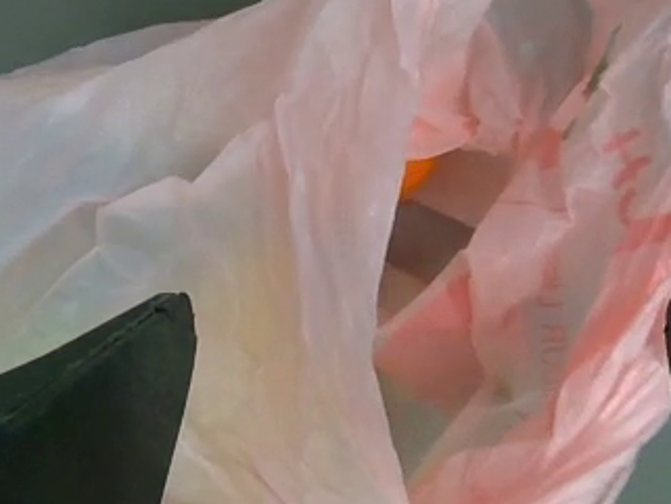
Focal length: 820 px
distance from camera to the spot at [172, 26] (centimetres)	31.9
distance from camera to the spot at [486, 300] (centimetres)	26.2
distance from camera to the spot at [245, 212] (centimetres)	19.1
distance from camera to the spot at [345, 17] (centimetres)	17.7
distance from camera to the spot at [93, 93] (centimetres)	21.4
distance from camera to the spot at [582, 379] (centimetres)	21.9
